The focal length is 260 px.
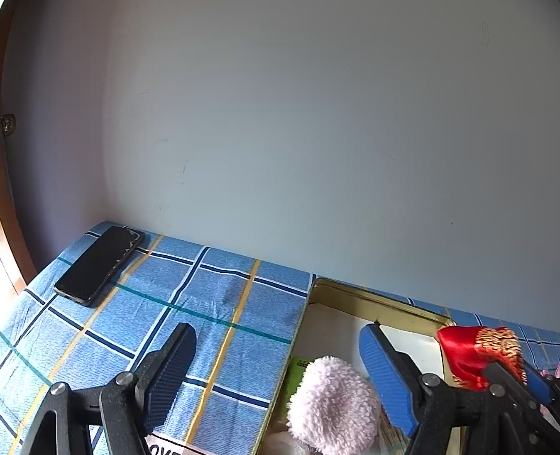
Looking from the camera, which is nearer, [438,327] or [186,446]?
[186,446]

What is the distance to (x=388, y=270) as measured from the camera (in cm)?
33.8

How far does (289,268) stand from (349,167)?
161 millimetres

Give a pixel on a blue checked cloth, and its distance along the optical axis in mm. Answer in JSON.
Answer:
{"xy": [174, 304], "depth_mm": 264}

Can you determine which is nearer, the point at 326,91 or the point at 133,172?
the point at 326,91

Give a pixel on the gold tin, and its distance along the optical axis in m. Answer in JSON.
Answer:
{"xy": [373, 302], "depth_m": 0.277}

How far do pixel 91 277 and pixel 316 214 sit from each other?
0.30 metres

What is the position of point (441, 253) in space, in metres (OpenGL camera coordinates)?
(0.229, -0.030, -0.309)

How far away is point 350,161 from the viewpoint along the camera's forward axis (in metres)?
0.28

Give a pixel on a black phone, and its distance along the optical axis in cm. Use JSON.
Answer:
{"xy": [99, 269], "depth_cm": 27.3}

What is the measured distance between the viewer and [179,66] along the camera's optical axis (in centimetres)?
25.7

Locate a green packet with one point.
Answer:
(299,375)

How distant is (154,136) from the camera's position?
0.999 feet

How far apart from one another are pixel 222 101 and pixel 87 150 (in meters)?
0.26

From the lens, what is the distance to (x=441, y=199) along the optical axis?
27.9cm

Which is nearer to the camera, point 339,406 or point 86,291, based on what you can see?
point 339,406

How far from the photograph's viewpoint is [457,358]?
0.12 metres

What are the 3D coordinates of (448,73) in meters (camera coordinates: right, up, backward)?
(0.193, 0.186, -0.207)

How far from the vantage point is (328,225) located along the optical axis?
1.064 ft

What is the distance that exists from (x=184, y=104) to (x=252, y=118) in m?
0.09

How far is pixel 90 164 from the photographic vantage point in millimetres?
336
